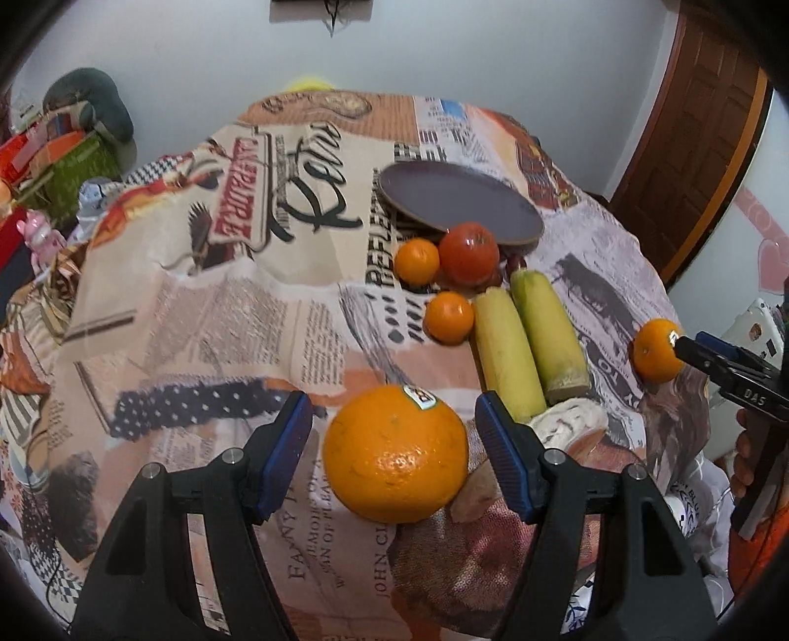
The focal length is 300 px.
For the tomato at pixel <467, 250> versus the dark plate, closer to the camera is the tomato.
The width of the tomato at pixel <467, 250> is 4.7 cm.
